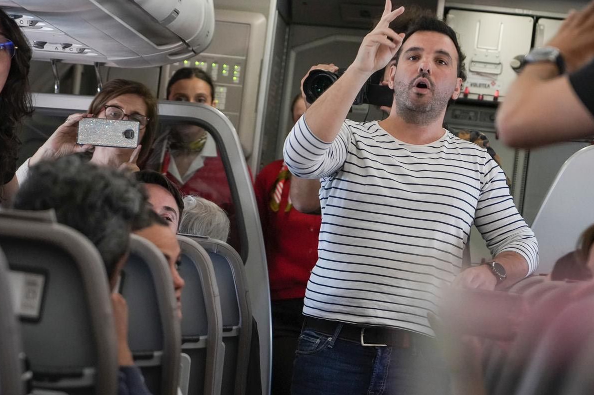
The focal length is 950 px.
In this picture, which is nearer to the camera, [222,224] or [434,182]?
[434,182]

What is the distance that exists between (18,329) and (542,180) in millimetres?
5654

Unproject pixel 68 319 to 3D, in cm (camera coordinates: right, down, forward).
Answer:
(-40, 21, 165)

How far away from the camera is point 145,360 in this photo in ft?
7.38

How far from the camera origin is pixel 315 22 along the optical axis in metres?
8.04

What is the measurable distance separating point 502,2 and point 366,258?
4.45 metres

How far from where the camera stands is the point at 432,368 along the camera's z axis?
284 centimetres

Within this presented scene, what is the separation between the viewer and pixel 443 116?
317 centimetres

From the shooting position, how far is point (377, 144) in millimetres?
3065

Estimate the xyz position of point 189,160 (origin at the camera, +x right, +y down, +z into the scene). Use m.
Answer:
(-0.55, -0.19, 4.80)

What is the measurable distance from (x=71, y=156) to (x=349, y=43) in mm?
6412

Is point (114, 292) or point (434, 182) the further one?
point (434, 182)

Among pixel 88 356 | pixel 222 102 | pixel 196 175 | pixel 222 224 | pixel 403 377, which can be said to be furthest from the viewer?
pixel 222 102

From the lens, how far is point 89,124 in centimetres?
305

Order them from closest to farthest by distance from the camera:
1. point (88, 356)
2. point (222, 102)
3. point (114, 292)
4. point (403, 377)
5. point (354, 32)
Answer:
point (88, 356) < point (114, 292) < point (403, 377) < point (222, 102) < point (354, 32)

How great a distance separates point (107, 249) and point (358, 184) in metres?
1.29

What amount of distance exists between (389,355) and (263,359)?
1343 mm

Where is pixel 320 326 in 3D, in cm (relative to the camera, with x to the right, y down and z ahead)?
(7, 40, 298)

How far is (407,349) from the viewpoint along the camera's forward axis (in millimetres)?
2903

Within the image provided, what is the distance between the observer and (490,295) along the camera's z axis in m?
1.67

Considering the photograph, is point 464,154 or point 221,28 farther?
point 221,28

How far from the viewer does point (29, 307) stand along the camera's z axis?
164 centimetres

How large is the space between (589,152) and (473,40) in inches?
133
